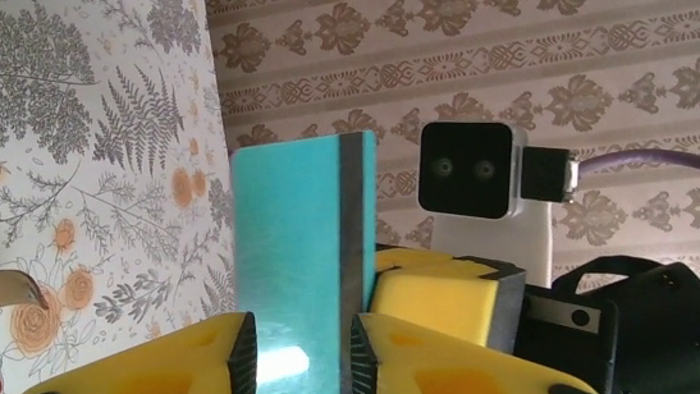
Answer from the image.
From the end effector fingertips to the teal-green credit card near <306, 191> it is 3cm.
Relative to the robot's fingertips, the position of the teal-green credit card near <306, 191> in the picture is higher.
